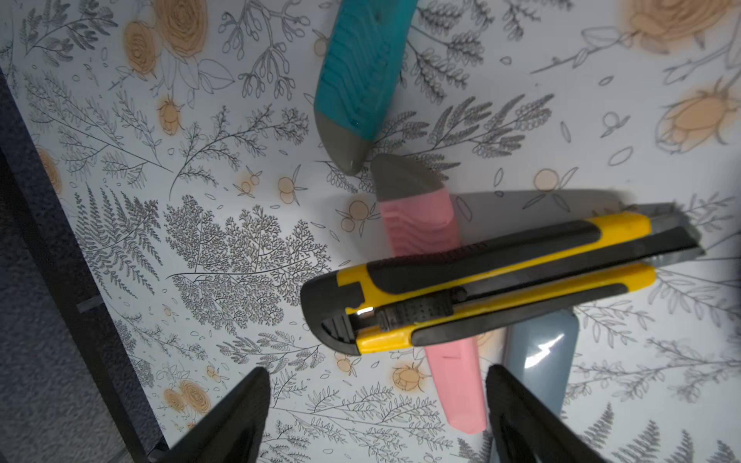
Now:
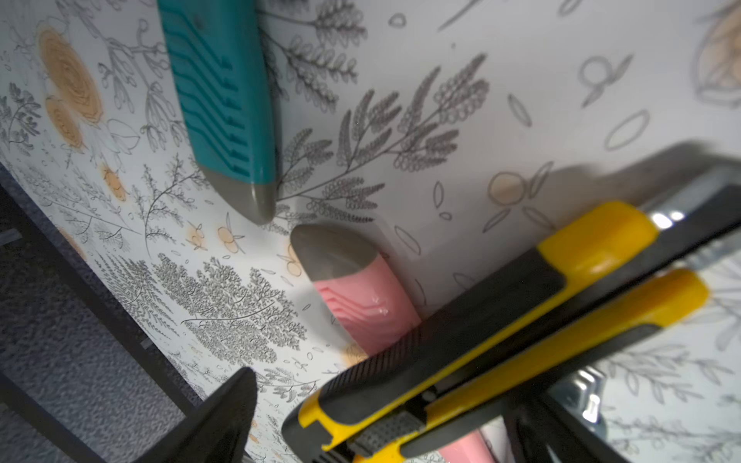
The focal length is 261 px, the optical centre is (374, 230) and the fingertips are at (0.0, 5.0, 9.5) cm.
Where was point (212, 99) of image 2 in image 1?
[359, 68]
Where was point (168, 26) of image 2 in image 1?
[346, 10]
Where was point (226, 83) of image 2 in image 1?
[378, 60]
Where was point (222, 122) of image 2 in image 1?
[360, 86]
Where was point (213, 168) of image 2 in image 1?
[331, 117]
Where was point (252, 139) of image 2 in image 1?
[378, 104]
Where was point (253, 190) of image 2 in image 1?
[357, 143]
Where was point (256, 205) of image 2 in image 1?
[352, 156]
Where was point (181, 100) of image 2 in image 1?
[328, 61]
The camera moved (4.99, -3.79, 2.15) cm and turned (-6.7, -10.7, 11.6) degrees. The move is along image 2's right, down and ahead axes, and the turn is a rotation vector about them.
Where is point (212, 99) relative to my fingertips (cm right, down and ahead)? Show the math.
In image 1: (359, 68)
Lens distortion: small
Without the rotation = (359, 68) rotated by (6.7, 10.7, -11.6) degrees = (370, 25)
Disparity in x = 370 - 212 = 158 px
Pixels from centre = 370 - 374 = -4 px
Depth = (focal length * move right - pixels from centre * move ahead) / disparity = (261 * 4.99 - (-4) * 2.15) / 158 = (1302.39 - (-8.6)) / 158 = 1310.99 / 158 = 8.3 cm
Right of the camera: about -5.2 cm
Down from the camera: about -3.9 cm
From the fingertips = (right, down, depth) - fingertips = (-5.2, -3.9, 8.3) - (0.0, 5.0, 9.5) = (-5.2, -8.9, -1.2) cm
Is that point where the fingertips would close? no
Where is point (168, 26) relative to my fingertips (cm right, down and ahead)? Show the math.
In image 1: (346, 10)
Lens distortion: small
Without the rotation = (346, 10) rotated by (6.7, 10.7, -11.6) degrees = (343, -36)
Disparity in x = 343 - 168 = 175 px
Pixels from centre = 343 - 374 = -31 px
Depth = (focal length * move right - pixels from centre * move ahead) / disparity = (261 * 4.99 - (-31) * 2.15) / 175 = (1302.39 - (-66.65)) / 175 = 1369.04 / 175 = 7.8 cm
Right of the camera: about -6.2 cm
Down from the camera: about -5.7 cm
From the fingertips = (right, down, depth) - fingertips = (-6.2, -5.7, 7.8) - (0.0, 5.0, 9.5) = (-6.2, -10.7, -1.7) cm
Is that point where the fingertips would close? no
